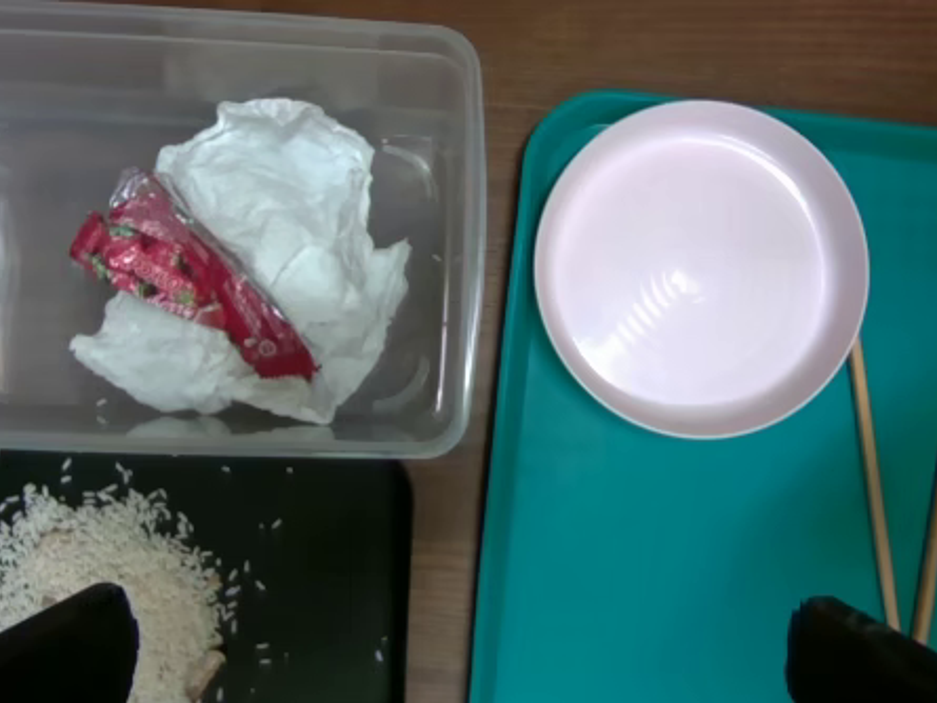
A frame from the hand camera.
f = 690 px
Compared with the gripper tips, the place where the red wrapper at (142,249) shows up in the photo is higher.
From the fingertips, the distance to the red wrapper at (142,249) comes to 31.5cm.
